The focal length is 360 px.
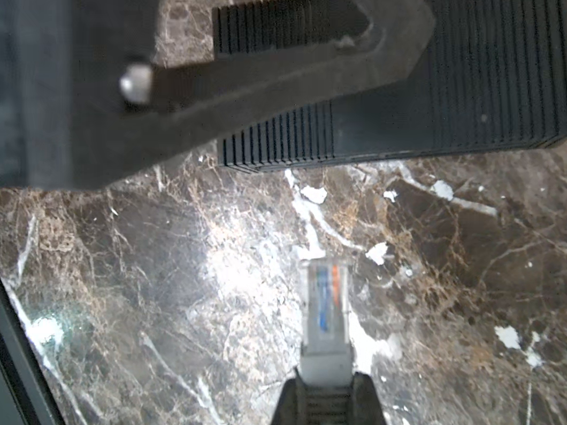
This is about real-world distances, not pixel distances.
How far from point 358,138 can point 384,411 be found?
11.4cm

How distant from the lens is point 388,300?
16.0 centimetres

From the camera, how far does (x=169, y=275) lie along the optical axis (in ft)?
0.645

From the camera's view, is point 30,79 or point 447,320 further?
point 447,320

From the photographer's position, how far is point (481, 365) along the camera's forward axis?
0.148 metres

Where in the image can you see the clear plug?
(324, 312)

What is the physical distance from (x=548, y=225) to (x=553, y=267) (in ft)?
0.053

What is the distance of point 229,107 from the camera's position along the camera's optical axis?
0.233 feet

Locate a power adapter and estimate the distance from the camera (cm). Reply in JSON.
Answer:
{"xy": [494, 56], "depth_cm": 12.1}

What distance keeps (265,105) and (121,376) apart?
18.4cm

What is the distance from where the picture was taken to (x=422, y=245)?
0.509ft

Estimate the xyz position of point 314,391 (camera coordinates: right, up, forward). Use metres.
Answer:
(0.008, -0.040, 0.090)

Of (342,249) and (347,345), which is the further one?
(342,249)

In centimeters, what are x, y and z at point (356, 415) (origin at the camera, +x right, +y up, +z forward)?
(1.6, -4.1, 7.8)

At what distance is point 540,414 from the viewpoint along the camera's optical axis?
14.0cm

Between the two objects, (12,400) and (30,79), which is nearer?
(30,79)

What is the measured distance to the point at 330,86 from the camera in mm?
81

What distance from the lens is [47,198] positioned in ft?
0.729

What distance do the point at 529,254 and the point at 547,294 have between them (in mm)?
17
